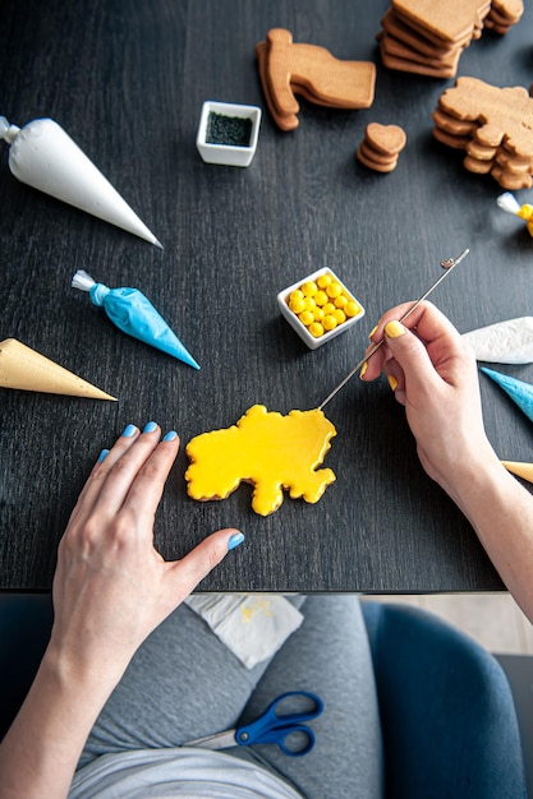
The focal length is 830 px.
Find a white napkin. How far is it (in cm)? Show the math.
Pixel: (248, 622)
Edge pixels: (185, 604), (292, 632)
Size in the image = √((292 - 185)² + (632 - 604)²) = 111 px
Actual size ≈ 11.9 cm
Depth = focal length · actual size / size in the image = 830 · 11.9 / 111 = 89.0 cm
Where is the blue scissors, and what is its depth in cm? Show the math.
Pixel: (270, 729)
Edge pixels: (184, 746), (322, 710)
Size in the image = √((322 - 184)² + (746 - 710)²) = 143 px
Actual size ≈ 14.8 cm
Depth = focal length · actual size / size in the image = 830 · 14.8 / 143 = 85.9 cm
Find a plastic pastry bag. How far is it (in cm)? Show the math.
Pixel: (134, 315)
Edge pixels: (76, 273), (198, 366)
Size in the image = √((198 - 76)² + (366 - 273)²) = 153 px
Actual size ≈ 15.6 cm
Depth = focal length · actual size / size in the image = 830 · 15.6 / 153 = 84.6 cm
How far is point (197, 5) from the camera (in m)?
1.039
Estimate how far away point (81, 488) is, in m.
0.799
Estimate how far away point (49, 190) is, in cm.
91.3
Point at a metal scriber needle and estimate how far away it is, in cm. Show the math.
Pixel: (448, 269)
Edge pixels: (318, 409), (467, 249)
Size in the image = √((467 - 318)² + (409 - 249)²) = 219 px
Actual size ≈ 20.8 cm
Depth = focal length · actual size / size in the image = 830 · 20.8 / 219 = 78.8 cm
